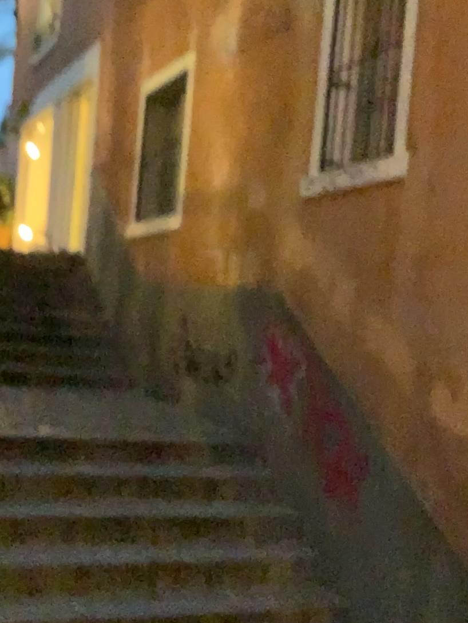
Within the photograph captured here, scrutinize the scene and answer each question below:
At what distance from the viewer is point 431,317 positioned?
4.44 m

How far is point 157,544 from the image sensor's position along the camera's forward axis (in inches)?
188

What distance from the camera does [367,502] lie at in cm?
474

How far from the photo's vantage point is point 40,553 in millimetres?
4459

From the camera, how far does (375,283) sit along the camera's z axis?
4897 mm

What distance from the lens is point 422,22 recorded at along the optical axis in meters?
4.72

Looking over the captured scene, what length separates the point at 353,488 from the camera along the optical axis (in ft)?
16.0

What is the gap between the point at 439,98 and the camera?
453 cm

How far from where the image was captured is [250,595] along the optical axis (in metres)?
4.68
